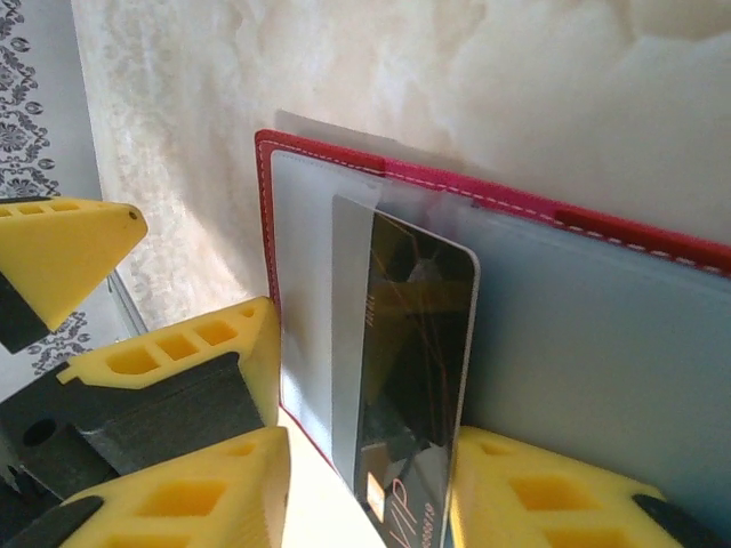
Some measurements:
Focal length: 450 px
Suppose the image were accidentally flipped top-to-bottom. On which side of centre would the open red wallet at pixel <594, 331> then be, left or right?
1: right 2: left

1

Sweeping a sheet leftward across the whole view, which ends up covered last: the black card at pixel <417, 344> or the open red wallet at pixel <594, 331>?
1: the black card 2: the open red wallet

1

